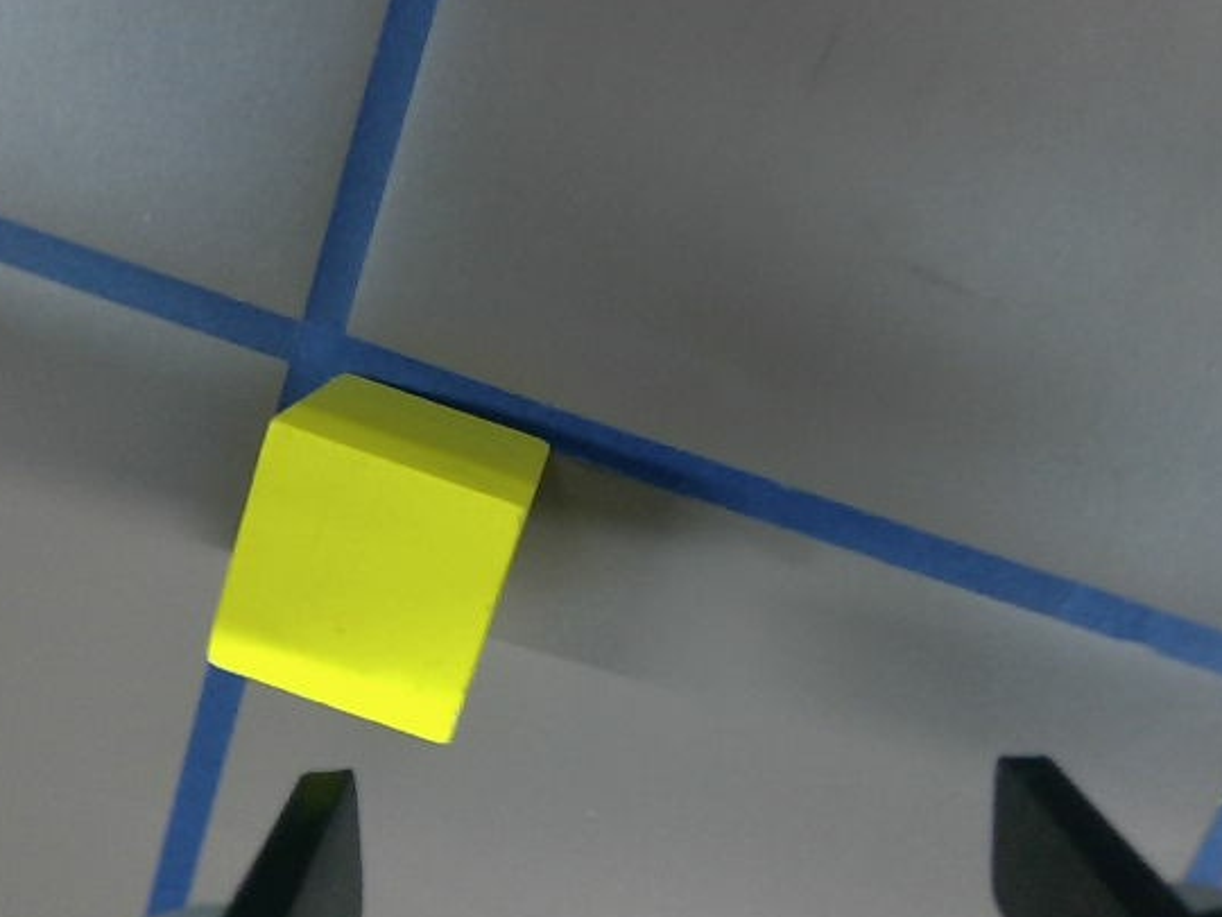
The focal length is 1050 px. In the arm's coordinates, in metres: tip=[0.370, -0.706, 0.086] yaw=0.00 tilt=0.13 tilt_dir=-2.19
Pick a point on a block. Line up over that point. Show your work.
Block: at (388, 508)
Where the gripper would land: (668, 581)
Offset right in the image: about -0.051 m
Offset up in the image: about 0.033 m
Image right, in the arm's axes = (cos(yaw), sin(yaw)) = (cos(0.00), sin(0.00)) = (1.000, 0.000)
Image up, in the arm's axes = (-sin(yaw), cos(yaw)) = (0.000, 1.000)
Move = offset right * image right + offset up * image up = -0.051 * (1.000, 0.000) + 0.033 * (0.000, 1.000) = (-0.051, 0.033) m
New position = tip + move = (0.370, -0.706) + (-0.051, 0.033) = (0.319, -0.673) m
Length of the move = sqrt((-0.051)^2 + 0.033^2) = 0.061 m
Lined up to begin with (within 0.02 m)? 0.061 >= 0.02, so no
